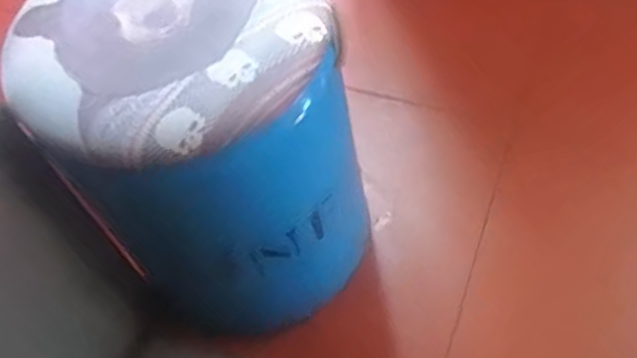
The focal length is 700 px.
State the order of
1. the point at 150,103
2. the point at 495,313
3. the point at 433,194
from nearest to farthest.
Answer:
the point at 150,103 < the point at 495,313 < the point at 433,194

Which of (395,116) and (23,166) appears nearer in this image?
(23,166)

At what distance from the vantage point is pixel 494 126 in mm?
987

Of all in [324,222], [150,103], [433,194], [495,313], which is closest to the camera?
[150,103]

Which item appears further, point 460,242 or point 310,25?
point 460,242

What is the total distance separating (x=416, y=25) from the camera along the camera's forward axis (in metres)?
1.109

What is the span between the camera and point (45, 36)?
661 mm

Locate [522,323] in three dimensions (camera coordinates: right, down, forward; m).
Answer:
(0.259, 0.182, 0.868)

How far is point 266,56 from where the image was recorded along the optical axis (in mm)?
627

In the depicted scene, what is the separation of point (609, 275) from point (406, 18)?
0.513 metres

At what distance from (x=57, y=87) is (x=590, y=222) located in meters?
0.659

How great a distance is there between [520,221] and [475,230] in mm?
62

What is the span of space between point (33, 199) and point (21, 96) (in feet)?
0.378

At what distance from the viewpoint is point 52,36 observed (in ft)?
2.169

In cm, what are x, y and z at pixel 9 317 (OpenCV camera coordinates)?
(-28.5, 12.8, 69.8)

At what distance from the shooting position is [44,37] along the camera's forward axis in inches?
25.91

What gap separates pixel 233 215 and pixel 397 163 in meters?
0.323

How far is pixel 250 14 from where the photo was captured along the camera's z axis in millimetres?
648

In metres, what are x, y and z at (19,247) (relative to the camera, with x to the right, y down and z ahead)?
(-0.277, 0.063, 0.695)

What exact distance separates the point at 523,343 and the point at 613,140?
31.2cm

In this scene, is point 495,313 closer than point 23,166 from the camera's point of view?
No

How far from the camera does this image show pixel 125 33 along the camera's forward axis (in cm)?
64.9

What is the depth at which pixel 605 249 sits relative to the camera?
0.882 metres
